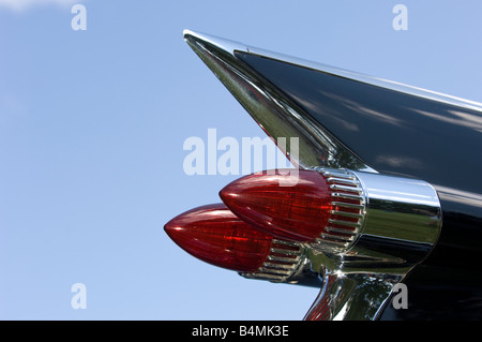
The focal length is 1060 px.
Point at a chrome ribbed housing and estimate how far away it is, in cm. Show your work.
Position in the image: (342, 210)
Edges: (339, 251), (346, 169)
Span in pixels = √((346 - 339)² + (251 - 169)²) = 82 px
Real span ≈ 9.7 cm
Distance = focal length × real span / span in pixels = 1060 × 9.7 / 82 = 125.4 cm
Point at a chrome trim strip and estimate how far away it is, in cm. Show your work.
Position in the image: (272, 107)
Edges: (186, 30), (375, 172)
Span in pixels = √((375 - 186)² + (172 - 30)²) = 236 px
Real span ≈ 30.4 cm
Distance = focal length × real span / span in pixels = 1060 × 30.4 / 236 = 136.5 cm
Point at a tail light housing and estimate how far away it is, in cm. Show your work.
Position in the image: (301, 206)
Edges: (220, 194), (364, 214)
Span in pixels = √((364 - 220)² + (214 - 194)²) = 145 px
Real span ≈ 17.4 cm
Distance = focal length × real span / span in pixels = 1060 × 17.4 / 145 = 127.2 cm
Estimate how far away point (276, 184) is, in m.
1.269
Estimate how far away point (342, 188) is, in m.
1.270
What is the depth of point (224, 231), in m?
1.467
